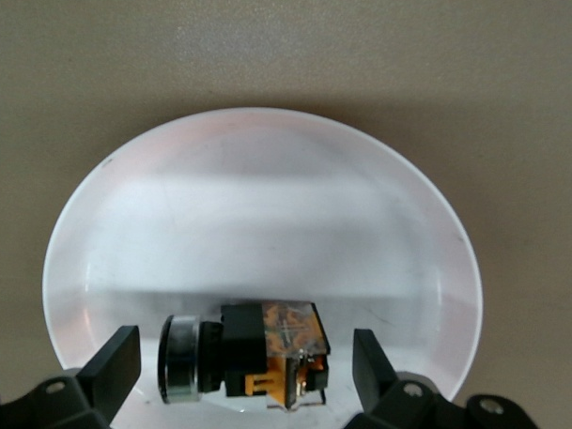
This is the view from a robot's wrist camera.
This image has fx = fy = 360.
### Robot, how far are your fingertips from the pink plate at (263, 213)? Round it.
The gap is 2in.

